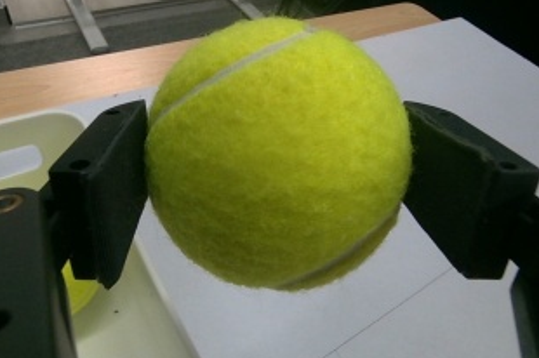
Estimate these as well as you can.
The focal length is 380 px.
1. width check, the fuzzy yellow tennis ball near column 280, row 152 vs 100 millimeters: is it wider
no
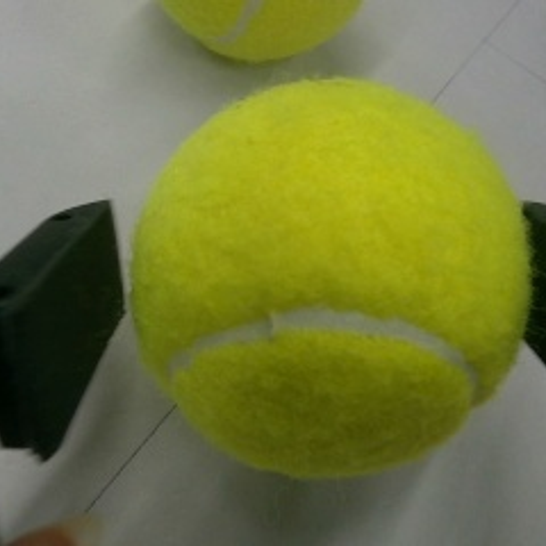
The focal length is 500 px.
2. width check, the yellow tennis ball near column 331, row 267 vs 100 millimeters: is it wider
no
